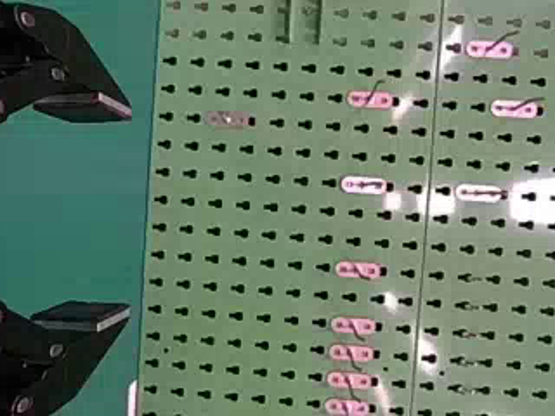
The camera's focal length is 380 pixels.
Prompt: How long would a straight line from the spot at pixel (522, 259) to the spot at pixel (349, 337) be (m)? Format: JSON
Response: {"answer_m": 0.326}

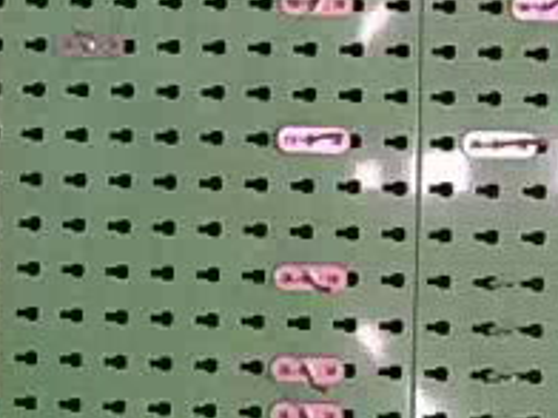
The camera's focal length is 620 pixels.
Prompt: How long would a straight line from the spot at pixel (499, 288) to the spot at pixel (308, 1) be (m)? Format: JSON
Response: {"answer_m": 0.367}

